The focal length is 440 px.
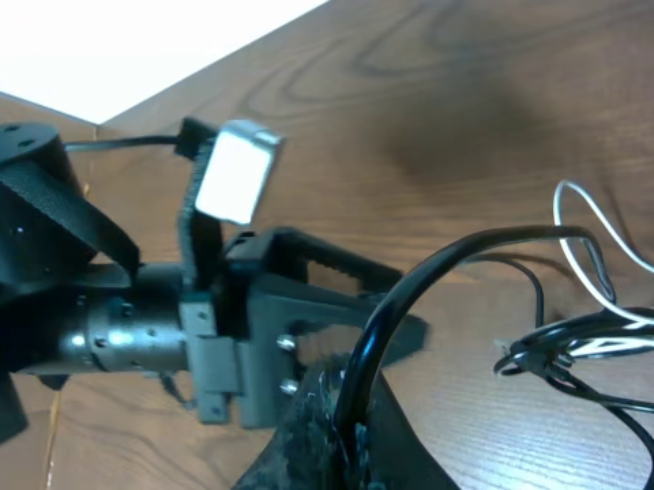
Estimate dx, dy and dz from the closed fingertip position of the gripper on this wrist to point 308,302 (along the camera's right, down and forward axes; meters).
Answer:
(-0.008, -0.011, 0.087)

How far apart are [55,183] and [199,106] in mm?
570

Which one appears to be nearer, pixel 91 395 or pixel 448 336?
pixel 448 336

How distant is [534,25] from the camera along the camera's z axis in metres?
0.370

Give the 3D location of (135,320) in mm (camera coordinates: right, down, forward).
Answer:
(-85, 34, 198)

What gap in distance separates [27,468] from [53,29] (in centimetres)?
80.3

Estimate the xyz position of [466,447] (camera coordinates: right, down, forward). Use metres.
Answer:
(0.113, 0.164, 0.356)

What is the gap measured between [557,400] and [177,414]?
0.497m

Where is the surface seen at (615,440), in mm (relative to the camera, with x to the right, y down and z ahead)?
(194, 132, 293)

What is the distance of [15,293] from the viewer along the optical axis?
0.182 metres

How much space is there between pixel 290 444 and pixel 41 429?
104.6 centimetres

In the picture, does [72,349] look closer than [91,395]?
Yes

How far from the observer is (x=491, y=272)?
363mm

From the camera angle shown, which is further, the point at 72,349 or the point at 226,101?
the point at 226,101

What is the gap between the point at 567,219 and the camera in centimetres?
33.2

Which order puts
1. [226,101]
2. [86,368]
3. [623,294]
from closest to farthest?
[86,368]
[623,294]
[226,101]

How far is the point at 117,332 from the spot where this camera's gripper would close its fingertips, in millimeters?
141

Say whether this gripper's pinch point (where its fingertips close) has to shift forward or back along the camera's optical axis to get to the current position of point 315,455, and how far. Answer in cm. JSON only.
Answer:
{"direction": "back", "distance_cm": 3.0}

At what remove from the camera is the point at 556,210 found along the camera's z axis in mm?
336

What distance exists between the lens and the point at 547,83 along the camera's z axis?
356 millimetres

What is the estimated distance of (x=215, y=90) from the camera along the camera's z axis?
675 mm

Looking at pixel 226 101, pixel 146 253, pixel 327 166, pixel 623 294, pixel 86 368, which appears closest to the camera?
pixel 86 368

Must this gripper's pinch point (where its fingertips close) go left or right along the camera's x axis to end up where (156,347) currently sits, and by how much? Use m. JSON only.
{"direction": "left", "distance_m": 0.078}

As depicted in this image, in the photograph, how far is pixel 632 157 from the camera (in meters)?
0.310

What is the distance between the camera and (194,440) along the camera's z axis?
58.6cm

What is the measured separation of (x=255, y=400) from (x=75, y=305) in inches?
3.73

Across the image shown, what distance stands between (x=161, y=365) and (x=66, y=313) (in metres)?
0.049
